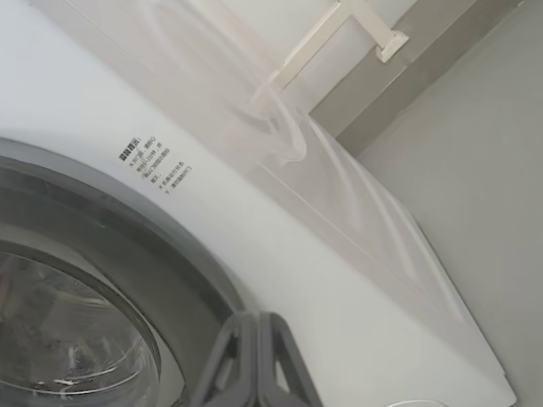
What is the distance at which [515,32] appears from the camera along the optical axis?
1008mm

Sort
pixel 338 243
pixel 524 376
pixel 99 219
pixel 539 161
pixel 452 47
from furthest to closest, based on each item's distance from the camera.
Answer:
1. pixel 452 47
2. pixel 539 161
3. pixel 524 376
4. pixel 338 243
5. pixel 99 219

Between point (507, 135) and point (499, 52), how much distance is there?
241 millimetres

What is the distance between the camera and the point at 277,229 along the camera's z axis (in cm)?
38.8

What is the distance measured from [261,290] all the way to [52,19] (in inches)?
9.99

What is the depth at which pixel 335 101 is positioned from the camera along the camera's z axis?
3.883 feet

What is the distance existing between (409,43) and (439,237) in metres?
0.498

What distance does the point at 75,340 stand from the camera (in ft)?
1.652

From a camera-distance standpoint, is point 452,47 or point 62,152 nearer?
point 62,152

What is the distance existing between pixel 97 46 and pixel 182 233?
14.2 cm

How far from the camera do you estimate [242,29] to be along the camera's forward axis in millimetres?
1094

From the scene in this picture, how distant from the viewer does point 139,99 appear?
333 millimetres

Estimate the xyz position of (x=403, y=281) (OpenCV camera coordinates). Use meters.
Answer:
(0.131, 0.079, 0.498)

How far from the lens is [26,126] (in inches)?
13.13

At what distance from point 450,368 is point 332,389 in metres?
0.116

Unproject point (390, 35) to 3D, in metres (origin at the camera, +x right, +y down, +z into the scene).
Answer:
(0.252, -0.358, 1.102)

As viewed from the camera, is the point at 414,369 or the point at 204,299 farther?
the point at 414,369

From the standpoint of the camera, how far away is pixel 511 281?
64.7cm

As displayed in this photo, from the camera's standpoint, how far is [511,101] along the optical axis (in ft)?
2.922

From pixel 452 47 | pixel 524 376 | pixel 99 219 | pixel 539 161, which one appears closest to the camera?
pixel 99 219

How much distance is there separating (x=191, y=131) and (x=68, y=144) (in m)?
0.087

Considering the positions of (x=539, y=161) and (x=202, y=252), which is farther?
(x=539, y=161)

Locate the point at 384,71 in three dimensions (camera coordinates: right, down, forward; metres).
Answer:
(0.239, -0.283, 1.101)
